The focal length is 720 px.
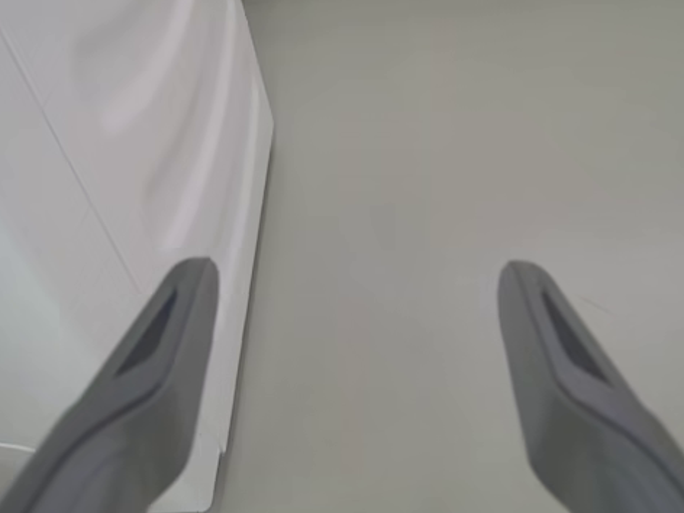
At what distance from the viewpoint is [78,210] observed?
327mm

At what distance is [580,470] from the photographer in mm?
83

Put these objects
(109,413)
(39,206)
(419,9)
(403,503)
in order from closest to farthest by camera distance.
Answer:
(109,413) < (39,206) < (403,503) < (419,9)

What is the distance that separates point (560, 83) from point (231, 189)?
41.4 cm

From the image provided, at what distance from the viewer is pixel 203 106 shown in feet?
1.75

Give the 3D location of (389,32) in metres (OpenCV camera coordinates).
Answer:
(0.057, -0.296, 0.922)

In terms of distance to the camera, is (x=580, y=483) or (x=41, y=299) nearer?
(x=580, y=483)

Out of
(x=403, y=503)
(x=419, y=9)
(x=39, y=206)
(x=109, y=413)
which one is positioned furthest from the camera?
(x=419, y=9)

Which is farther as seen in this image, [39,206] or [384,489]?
[384,489]

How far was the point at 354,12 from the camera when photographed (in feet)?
3.21

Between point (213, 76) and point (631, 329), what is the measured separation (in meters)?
0.38

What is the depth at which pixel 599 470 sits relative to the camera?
0.255ft

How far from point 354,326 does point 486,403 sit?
0.418ft

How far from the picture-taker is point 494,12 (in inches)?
36.08

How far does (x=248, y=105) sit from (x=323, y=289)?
19.8 centimetres

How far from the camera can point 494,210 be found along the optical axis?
661 mm

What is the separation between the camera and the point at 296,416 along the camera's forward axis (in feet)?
1.77

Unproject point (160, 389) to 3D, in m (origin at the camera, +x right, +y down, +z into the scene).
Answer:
(-0.022, 0.015, 0.083)

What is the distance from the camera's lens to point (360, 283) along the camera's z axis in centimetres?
62.3

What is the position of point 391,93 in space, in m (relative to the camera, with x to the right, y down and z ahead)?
(0.054, -0.191, 0.821)

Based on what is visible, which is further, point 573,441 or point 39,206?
point 39,206

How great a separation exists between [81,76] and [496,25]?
2.216ft

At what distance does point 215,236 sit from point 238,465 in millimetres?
168
